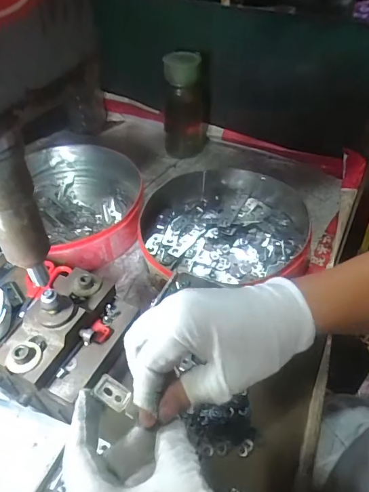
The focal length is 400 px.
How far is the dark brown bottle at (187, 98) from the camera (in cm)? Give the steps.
Edge pixels: (184, 51), (186, 158)
Real size ≈ 20.2 cm
Size in the image = √((186 - 184)² + (158 - 51)²) = 107 px
Distance from the camera = focal length × real size / size in the image = 400 × 20.2 / 107 = 75.5 cm
